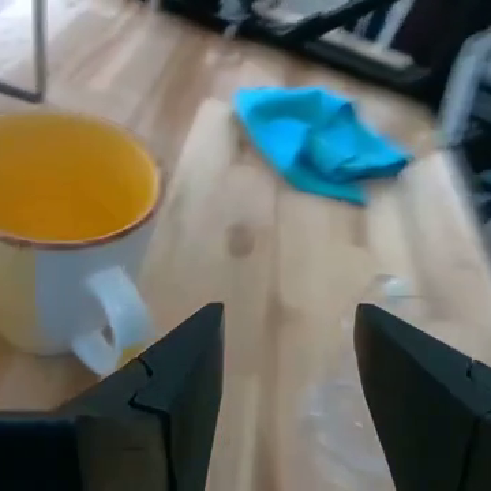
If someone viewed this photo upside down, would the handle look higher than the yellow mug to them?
Yes
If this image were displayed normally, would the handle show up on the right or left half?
Left
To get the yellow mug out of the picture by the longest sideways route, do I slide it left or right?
Right
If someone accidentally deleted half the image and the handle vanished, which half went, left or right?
Left
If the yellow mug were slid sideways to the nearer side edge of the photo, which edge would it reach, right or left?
Left
